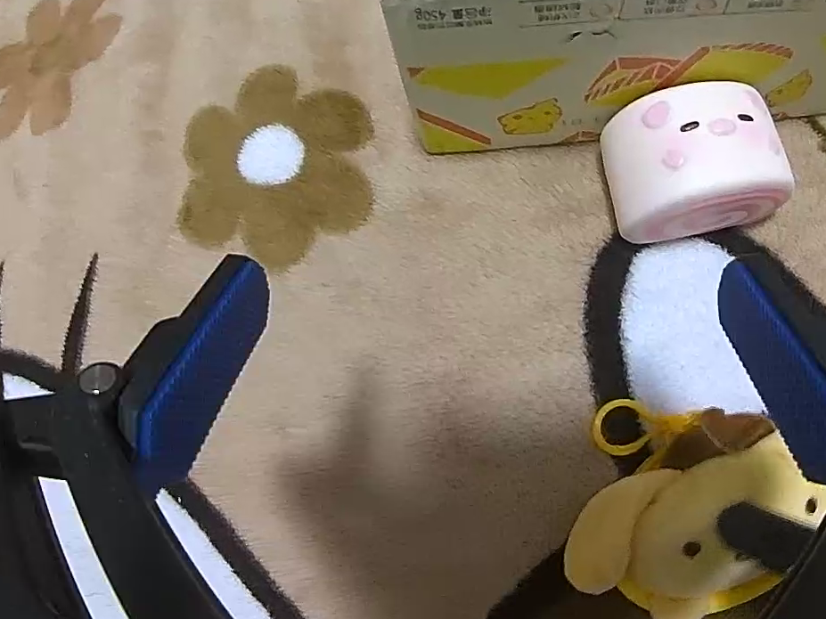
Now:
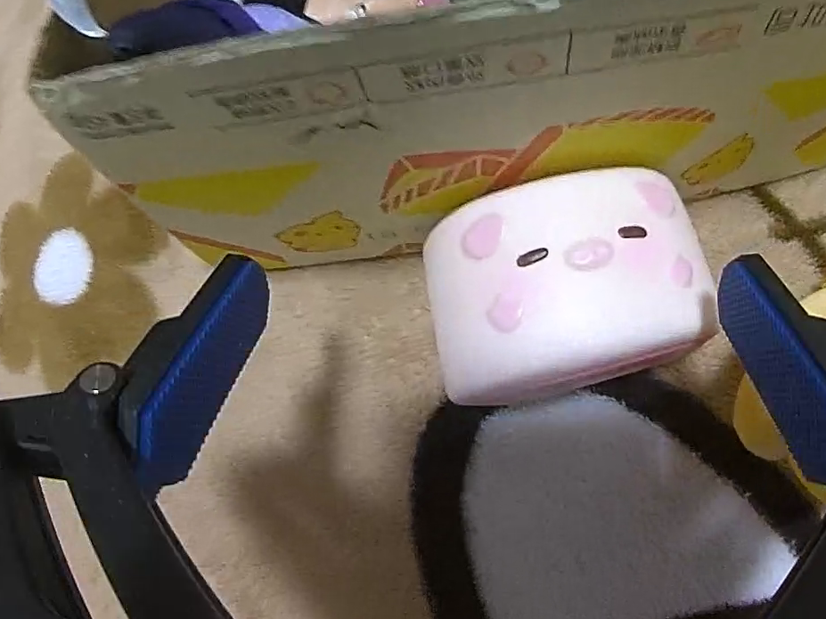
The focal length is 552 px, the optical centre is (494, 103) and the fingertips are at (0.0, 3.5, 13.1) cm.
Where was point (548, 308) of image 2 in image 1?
[699, 156]
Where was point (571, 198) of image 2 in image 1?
[710, 94]
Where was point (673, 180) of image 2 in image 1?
[762, 97]
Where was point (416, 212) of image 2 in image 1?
[604, 103]
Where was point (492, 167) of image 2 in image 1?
[662, 72]
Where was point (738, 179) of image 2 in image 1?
[799, 107]
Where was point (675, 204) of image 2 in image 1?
[766, 110]
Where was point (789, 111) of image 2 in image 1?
out of view
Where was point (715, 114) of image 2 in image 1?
[792, 53]
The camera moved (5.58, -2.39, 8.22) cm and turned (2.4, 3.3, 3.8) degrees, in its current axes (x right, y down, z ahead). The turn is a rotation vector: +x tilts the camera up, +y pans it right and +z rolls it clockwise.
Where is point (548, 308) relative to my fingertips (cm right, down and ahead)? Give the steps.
In image 1: (699, 156)
Lens distortion: small
Corrected for the turn = (699, 156) rotated by (-2.4, -3.3, -3.8) degrees = (668, 166)
Parallax in y = 166 - 308 = -142 px
Pixels from centre = 166 - 103 = 63 px
Depth = (focal length · move down - pixels from centre · move ahead) / parallax = (552 · (-2.39) - 63 · 8.22) / (-142) = (-1319.28 - 517.86) / (-142) = -1837.14 / (-142) = 12.9 cm
Right of the camera ≈ 1.3 cm
Down from the camera ≈ 5.1 cm
Offset = (right, down, depth) - fingertips = (1.3, 5.1, 12.9) - (0.0, 3.5, 13.1) = (1.3, 1.6, -0.2) cm
Between the fingers? maybe
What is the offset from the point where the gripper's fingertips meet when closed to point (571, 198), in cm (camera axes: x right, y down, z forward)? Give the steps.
In image 1: (710, 94)
Lens distortion: too large to triangulate
Depth by eye ≈ 13.8 cm
Right of the camera = (x - centre x) · depth / focal length = (571 - 494) · 13.8 / 552 = 1.9 cm
Down from the camera = (y - centre y) · depth / focal length = (198 - 103) · 13.8 / 552 = 2.4 cm
Offset = (right, down, depth) - fingertips = (1.9, 2.4, 13.8) - (0.0, 3.5, 13.1) = (1.9, -1.1, 0.7) cm
Between the fingers? maybe
